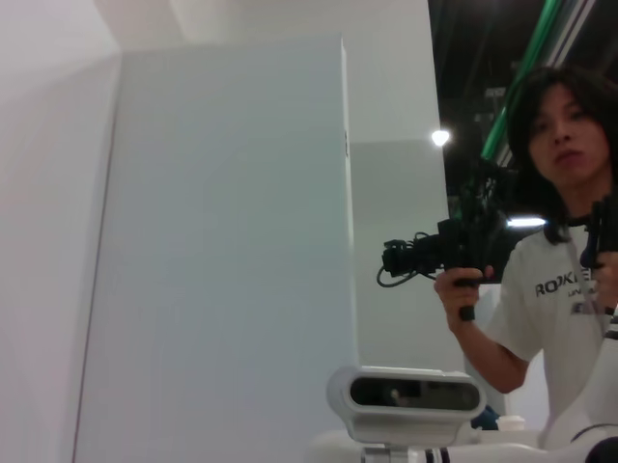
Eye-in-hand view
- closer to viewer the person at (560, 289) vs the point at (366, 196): The person at (560, 289).
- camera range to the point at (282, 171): 856 mm.
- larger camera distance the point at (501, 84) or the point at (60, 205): The point at (501, 84).
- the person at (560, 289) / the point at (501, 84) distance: 3596 mm.
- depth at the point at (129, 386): 779 mm.
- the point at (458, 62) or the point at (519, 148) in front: The point at (519, 148).
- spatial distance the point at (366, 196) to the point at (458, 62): 2663 mm.
